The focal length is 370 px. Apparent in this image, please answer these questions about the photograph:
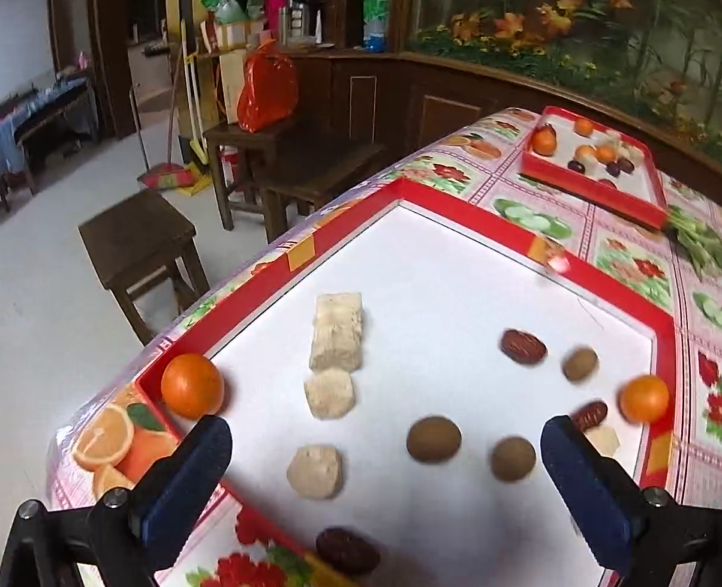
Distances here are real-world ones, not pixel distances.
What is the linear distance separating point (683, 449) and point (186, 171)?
7.568 ft

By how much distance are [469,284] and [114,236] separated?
2.938ft

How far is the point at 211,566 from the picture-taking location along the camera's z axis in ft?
0.417

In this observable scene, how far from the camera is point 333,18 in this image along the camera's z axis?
4.047 ft

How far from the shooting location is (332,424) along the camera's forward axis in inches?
7.21

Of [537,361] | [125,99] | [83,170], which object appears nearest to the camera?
[537,361]

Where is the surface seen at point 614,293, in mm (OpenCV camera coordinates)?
(197, -2, 241)

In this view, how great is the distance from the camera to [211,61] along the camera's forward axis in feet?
4.738

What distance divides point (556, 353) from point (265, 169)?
1.082 meters

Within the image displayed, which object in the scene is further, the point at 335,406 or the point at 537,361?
the point at 537,361

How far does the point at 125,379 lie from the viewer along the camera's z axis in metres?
0.195

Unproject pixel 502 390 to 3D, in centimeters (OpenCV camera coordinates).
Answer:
(8.2, 5.6, 19.9)

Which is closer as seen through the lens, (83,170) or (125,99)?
(83,170)

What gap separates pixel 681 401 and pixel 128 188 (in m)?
2.618

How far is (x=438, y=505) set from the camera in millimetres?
153

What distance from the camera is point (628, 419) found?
17.7cm

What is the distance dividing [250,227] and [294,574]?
1.626 m

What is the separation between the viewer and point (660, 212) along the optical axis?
32.4cm

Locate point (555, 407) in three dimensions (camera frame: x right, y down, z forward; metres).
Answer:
(0.115, 0.067, 0.190)

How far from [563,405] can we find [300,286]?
0.615 ft

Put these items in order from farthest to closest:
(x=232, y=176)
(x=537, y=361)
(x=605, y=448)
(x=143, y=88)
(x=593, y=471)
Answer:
(x=143, y=88)
(x=232, y=176)
(x=537, y=361)
(x=605, y=448)
(x=593, y=471)

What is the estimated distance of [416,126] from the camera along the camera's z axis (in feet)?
4.485
